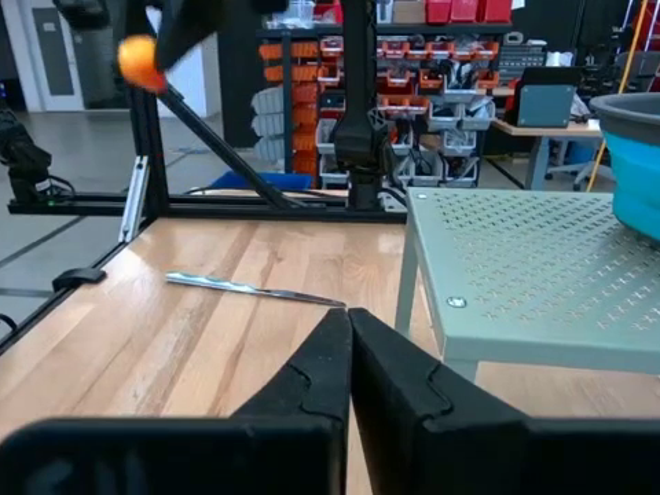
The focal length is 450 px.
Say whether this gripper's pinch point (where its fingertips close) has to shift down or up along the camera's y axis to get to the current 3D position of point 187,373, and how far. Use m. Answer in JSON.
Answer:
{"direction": "down", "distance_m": 0.094}

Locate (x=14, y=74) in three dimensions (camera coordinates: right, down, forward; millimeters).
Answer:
(-3370, -1844, 4528)

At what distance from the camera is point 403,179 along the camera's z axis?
2346mm

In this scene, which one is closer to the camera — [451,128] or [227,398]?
[227,398]

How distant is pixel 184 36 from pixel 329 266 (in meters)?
0.358

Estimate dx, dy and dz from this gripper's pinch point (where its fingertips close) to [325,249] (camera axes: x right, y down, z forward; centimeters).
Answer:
(-1.2, -1.6, 53.8)

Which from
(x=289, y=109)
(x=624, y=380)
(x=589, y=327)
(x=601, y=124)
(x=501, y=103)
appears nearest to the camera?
(x=589, y=327)

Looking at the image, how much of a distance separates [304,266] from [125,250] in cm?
26.7

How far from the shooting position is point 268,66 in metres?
2.610

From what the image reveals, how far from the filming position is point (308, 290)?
0.539m

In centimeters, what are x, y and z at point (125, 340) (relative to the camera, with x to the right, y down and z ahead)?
(-20.6, 9.3, 43.4)

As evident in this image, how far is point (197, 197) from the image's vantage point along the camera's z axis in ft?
2.614

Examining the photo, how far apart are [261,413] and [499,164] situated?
396.0 centimetres

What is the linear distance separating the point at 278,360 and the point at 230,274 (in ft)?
0.632

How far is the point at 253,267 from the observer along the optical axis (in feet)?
1.939

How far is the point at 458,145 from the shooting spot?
226.0 centimetres

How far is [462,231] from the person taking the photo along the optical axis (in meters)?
0.305

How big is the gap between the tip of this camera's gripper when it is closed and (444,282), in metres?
0.141

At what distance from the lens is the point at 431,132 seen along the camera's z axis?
7.594 feet

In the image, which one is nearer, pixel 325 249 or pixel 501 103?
pixel 325 249

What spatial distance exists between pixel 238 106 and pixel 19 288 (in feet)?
7.398

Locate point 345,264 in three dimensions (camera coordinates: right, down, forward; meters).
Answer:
(0.020, 0.023, 0.606)

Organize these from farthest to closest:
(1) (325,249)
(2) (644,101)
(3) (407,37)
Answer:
(3) (407,37)
(1) (325,249)
(2) (644,101)

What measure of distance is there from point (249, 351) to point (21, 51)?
5.555m

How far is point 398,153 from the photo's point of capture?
2321 millimetres

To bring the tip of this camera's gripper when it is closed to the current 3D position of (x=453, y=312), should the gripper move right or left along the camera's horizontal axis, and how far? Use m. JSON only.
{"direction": "right", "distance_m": 0.053}

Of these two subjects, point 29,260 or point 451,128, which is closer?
point 451,128
